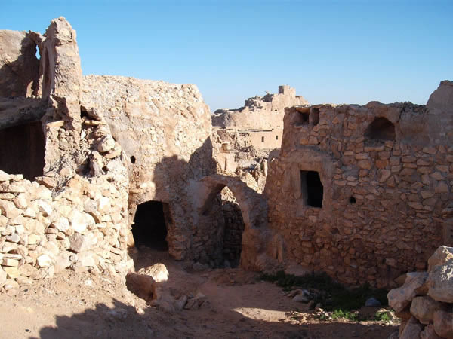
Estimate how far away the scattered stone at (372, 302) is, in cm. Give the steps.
Edge pixels: (364, 303), (380, 303)
True size ≈ 24.8 cm
Size in the image = 380 − 364 = 16 px
Focal length ≈ 480 px
Distance from the camera = focal length × true size / size in the image = 480 × 24.8 / 16 = 744.0 cm
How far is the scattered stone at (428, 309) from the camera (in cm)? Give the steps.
Edge pixels: (415, 297), (442, 309)
True size ≈ 24.3 cm
Size in the image = √((442 − 415)² + (309 − 297)²) = 30 px
Distance from the camera = focal length × true size / size in the image = 480 × 24.3 / 30 = 388.8 cm
